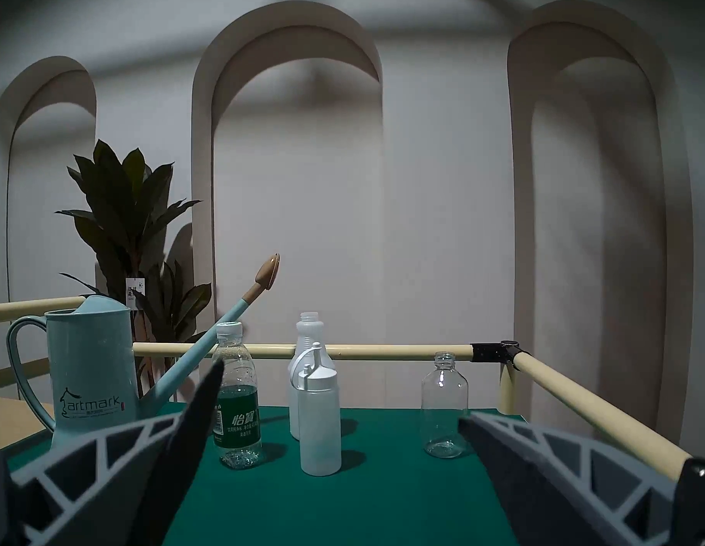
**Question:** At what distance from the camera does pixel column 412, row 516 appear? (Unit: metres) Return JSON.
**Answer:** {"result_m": 0.35}

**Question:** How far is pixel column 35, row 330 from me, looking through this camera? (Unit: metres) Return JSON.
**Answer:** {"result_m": 1.79}

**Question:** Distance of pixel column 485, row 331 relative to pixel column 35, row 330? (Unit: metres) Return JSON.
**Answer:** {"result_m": 2.27}

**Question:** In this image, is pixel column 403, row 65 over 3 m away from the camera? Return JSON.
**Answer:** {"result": false}

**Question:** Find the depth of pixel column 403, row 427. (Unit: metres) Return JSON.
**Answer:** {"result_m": 0.57}

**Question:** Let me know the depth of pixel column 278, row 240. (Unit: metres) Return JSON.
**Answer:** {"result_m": 1.71}

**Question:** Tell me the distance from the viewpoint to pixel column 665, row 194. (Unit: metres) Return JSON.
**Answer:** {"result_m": 1.56}

